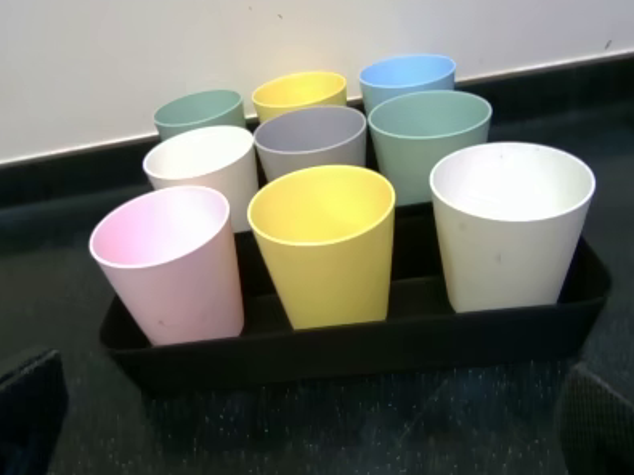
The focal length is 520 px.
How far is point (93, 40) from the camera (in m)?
0.438
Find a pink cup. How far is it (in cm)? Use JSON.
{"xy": [169, 265], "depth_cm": 24.8}
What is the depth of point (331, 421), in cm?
25.7
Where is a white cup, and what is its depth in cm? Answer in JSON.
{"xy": [512, 227], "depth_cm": 22.6}
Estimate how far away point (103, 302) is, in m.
0.369
